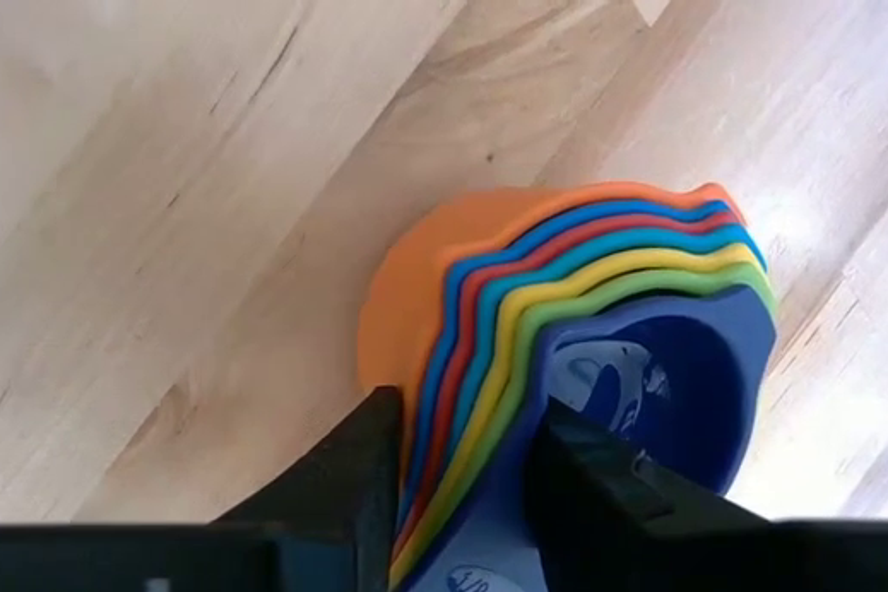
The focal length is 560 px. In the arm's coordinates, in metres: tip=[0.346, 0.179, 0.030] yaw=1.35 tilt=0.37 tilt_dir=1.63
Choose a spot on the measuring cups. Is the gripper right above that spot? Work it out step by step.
Measuring cups: at (584, 325)
Spot straight below the gripper: (386, 338)
Gap right in the picture ~ 0.007 m
Gap up in the picture ~ 0.022 m
Picture right, in the arm's axes = (cos(yaw), sin(yaw)) = (cos(1.35), sin(1.35)) = (0.219, 0.976)
Picture up, in the arm's axes = (-sin(yaw), cos(yaw)) = (-0.976, 0.219)
Move = gap right * picture right + gap up * picture up = 0.007 * (0.219, 0.976) + 0.022 * (-0.976, 0.219) = (-0.020, 0.012) m
Goal = tip + move = (0.346, 0.179) + (-0.020, 0.012) = (0.326, 0.191) m
Length of the move = sqrt((-0.020)**2 + 0.012**2) = 0.023 m
Lined up (within 0.02 m)? 0.023 >= 0.02, so no
